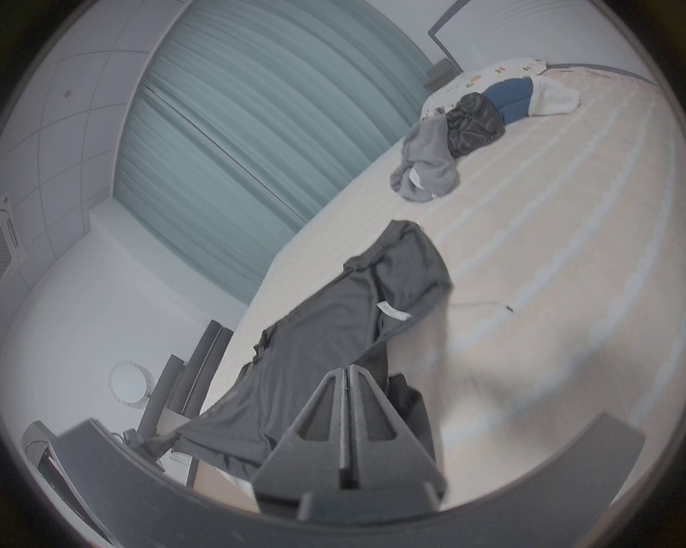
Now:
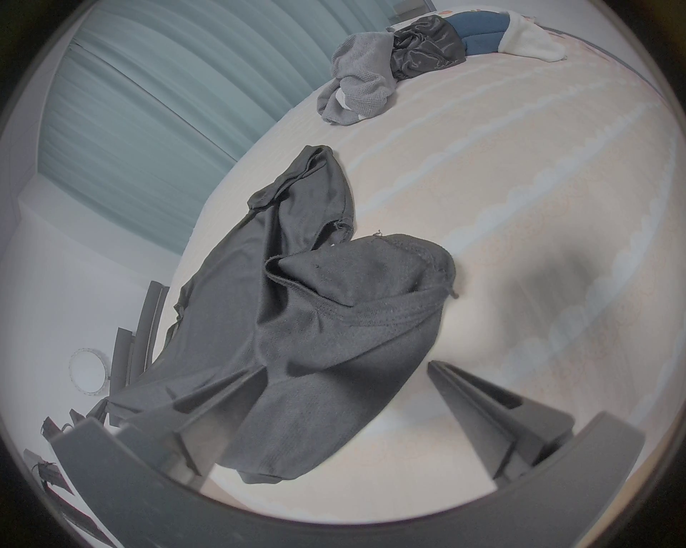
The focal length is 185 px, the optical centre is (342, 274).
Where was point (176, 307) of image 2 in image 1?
[255, 347]
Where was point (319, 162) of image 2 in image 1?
[407, 235]
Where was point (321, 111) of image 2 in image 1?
[394, 188]
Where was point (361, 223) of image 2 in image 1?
[457, 282]
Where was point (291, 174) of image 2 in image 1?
[385, 244]
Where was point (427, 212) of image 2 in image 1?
[504, 274]
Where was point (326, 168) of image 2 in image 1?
[415, 240]
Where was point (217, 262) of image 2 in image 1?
[309, 311]
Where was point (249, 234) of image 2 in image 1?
[347, 290]
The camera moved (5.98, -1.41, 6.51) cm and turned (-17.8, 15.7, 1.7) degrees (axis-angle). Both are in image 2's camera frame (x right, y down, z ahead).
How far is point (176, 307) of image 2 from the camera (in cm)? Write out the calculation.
Same point in image 1: (255, 347)
Lens distortion: too large to triangulate
Estimated depth ≈ 37.8 cm
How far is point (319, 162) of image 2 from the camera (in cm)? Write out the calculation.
Same point in image 1: (407, 235)
Lens distortion: too large to triangulate
Estimated depth ≈ 23.3 cm
